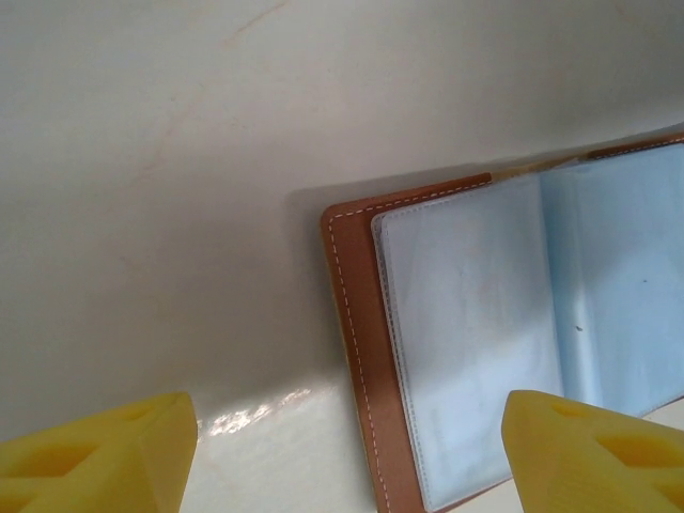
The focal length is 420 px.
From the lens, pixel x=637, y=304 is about 6.0in away.
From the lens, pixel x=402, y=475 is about 5.1in away.
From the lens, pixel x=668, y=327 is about 6.2in away.
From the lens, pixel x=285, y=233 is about 4.8in away.
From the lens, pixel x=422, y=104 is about 5.1in away.
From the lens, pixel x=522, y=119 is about 5.5in away.
